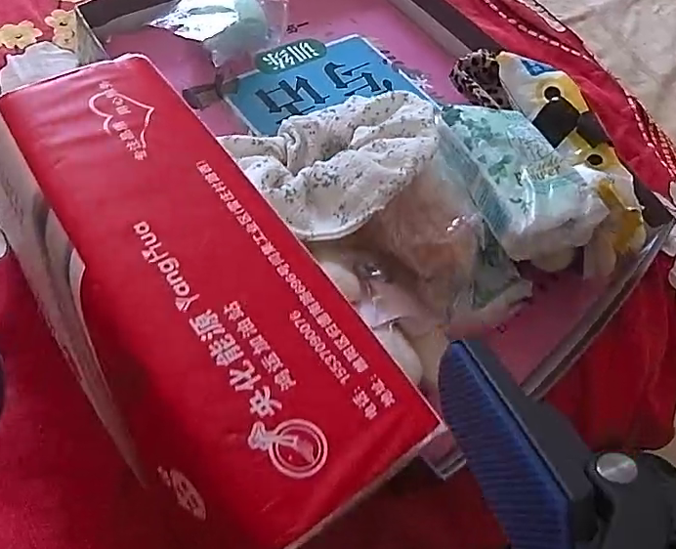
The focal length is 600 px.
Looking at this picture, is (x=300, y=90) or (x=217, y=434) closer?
(x=217, y=434)

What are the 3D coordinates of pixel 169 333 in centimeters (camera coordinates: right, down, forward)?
(-4.5, 1.7, 15.9)

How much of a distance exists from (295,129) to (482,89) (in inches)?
4.25

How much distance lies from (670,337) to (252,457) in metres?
0.294

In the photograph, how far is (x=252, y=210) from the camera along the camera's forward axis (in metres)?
0.190

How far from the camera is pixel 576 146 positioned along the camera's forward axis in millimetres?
269

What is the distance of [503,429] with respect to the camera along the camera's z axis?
0.304 feet

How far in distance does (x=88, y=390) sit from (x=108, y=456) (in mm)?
29

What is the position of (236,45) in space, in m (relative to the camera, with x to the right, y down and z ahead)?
(-0.052, -0.121, 0.298)

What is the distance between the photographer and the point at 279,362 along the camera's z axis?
165 mm

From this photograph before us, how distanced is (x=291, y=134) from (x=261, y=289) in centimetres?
10.8

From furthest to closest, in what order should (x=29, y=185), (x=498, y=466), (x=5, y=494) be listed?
(x=5, y=494), (x=29, y=185), (x=498, y=466)

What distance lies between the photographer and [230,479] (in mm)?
146

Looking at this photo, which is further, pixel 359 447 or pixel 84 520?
pixel 84 520

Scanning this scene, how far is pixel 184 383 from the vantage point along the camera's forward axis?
0.153 m

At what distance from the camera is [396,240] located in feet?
0.740

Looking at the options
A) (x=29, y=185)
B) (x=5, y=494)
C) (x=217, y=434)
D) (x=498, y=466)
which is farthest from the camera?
(x=5, y=494)

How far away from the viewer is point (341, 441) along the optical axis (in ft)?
0.522

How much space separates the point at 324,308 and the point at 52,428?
122 mm

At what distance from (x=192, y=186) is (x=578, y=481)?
0.149m

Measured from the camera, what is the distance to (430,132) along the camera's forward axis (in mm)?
228

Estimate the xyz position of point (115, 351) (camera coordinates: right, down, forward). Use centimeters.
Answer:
(-6.1, 2.3, 15.9)
